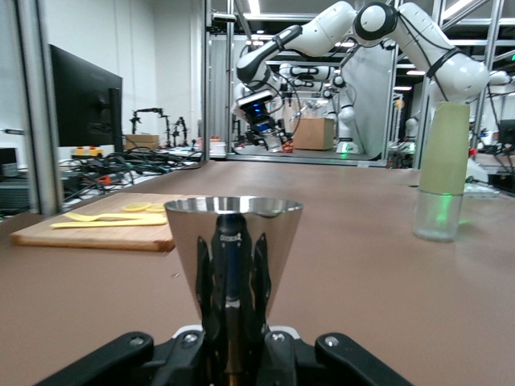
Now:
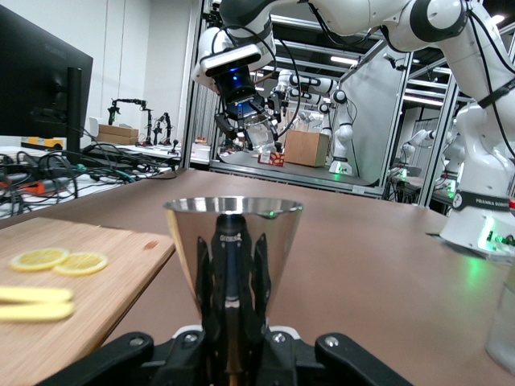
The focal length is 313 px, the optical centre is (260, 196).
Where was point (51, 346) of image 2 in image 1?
[164, 231]
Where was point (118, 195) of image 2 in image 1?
[162, 180]
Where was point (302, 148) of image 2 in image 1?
[310, 134]
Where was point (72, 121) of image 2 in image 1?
[116, 130]
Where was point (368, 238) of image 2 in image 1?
[357, 191]
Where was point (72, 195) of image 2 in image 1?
[130, 182]
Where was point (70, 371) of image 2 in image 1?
on the gripper
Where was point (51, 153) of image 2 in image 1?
[109, 155]
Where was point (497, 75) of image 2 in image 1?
[432, 53]
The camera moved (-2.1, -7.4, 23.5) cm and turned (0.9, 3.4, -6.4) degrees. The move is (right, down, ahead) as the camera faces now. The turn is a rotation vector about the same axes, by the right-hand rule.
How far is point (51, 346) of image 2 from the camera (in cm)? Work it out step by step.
Match in image 1: (164, 231)
Lens distortion: small
With the camera's turn undone = (164, 231) rotated by (-0.9, -3.4, 6.4) degrees = (139, 225)
Shift in y = 225 - 346 = -121 px
Pixels from centre = 225 - 196 = 29 px
Depth = (focal length · move down - pixels from centre · move ahead) / shift = (313 · (-7.4) - 29 · 23.5) / (-121) = (-2316.2 - 681.5) / (-121) = -2997.7 / (-121) = 24.8 cm
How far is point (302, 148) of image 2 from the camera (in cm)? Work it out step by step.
Match in image 1: (310, 134)
Lens distortion: small
With the camera's turn undone = (310, 134) rotated by (-0.9, -3.4, 6.4) degrees = (297, 144)
Shift in x = 297 - 302 = -5 px, too small to triangulate
Estimated depth ≈ 297.8 cm
